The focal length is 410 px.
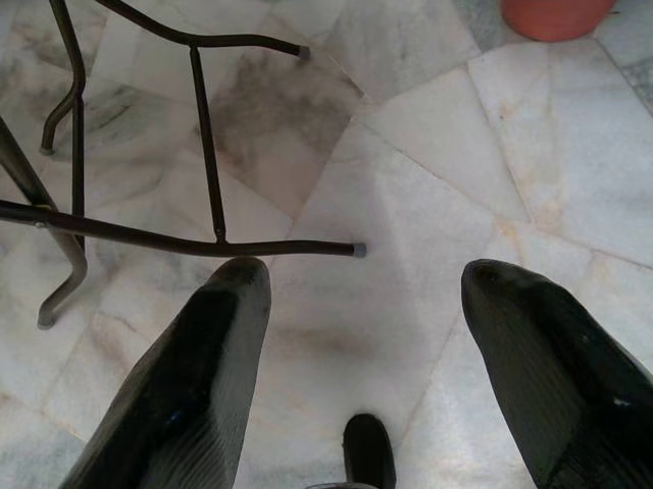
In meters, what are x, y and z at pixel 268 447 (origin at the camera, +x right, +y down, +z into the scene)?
(-0.092, 0.332, 0.654)

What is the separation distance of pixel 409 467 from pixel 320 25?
2.877ft

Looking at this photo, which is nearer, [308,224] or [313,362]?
[313,362]

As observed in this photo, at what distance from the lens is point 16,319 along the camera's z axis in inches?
32.70

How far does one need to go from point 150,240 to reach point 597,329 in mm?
555

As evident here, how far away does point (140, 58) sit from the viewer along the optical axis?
3.190ft

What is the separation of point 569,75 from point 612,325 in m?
0.462

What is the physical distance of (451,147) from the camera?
2.488 feet

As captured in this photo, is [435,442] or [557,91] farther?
[557,91]

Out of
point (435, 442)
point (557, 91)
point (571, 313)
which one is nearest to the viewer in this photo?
point (571, 313)

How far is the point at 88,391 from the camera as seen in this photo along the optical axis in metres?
0.750

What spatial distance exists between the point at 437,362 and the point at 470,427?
103 millimetres

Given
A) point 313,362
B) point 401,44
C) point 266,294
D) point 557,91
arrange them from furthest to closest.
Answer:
point 401,44 > point 557,91 > point 313,362 > point 266,294

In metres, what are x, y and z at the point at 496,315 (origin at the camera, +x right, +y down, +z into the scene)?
(0.035, 0.016, 0.085)

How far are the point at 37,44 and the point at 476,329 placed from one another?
1370 millimetres

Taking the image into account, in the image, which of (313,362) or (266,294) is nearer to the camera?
(266,294)

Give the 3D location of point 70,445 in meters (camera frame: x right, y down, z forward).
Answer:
(-0.455, 0.366, 0.726)

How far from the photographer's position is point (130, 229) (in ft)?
1.742

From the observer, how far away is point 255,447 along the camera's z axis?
658mm

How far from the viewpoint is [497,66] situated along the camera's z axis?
79.4 cm

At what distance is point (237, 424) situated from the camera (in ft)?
0.234

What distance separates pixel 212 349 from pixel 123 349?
80.7 cm

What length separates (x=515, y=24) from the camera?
800 millimetres
